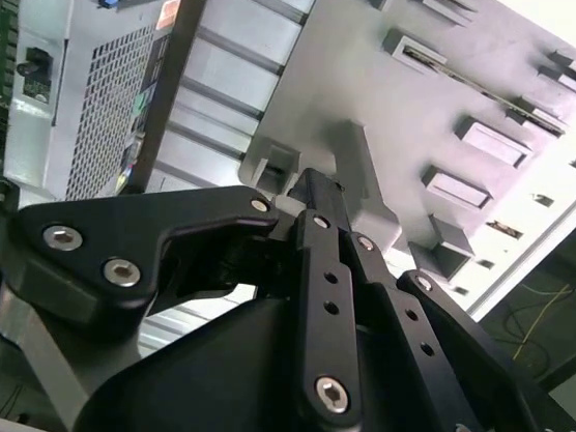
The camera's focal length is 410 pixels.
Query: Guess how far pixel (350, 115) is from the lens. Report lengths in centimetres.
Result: Maybe 32.0cm.
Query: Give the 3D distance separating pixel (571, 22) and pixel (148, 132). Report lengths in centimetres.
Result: Looks like 31.7cm.
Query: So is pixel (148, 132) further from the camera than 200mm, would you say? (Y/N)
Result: Y
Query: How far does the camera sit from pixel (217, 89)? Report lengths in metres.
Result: The depth is 0.319m.
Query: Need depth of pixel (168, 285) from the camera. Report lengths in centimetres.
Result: Close to 9.9cm.
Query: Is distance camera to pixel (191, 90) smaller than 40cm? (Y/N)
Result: Y
